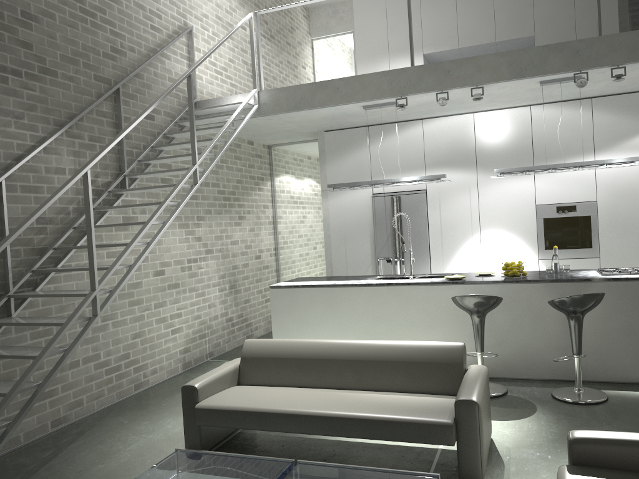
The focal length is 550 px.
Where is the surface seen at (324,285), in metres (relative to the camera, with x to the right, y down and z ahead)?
(0.06, 0.50, 6.08)

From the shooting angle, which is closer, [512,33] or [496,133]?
[496,133]

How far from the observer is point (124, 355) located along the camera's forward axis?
5616 mm

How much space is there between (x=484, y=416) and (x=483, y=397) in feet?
0.37

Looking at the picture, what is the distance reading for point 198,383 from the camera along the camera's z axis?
158 inches

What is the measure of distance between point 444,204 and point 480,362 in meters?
2.86

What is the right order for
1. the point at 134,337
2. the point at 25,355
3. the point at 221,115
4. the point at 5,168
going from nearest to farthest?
the point at 25,355 → the point at 5,168 → the point at 134,337 → the point at 221,115

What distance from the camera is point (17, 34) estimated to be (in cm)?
460

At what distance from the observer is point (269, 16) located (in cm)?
933

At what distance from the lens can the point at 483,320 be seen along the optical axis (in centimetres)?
506

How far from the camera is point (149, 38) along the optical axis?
20.5 feet

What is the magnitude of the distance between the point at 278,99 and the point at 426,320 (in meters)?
3.11

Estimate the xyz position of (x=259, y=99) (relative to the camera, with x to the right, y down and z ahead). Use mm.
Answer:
(-729, -1695, 6695)

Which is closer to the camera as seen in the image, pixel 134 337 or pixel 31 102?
pixel 31 102

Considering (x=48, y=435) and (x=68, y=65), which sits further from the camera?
(x=68, y=65)

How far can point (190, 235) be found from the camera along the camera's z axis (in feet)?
22.4

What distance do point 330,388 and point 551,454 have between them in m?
1.59

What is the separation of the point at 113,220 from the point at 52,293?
1.46 metres

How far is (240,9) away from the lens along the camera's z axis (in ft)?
27.4

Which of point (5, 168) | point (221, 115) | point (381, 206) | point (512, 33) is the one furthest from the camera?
point (512, 33)

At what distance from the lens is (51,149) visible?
488cm

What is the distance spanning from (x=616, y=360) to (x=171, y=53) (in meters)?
5.82

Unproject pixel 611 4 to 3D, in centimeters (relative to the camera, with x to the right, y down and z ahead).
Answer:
(449, -363, 852)
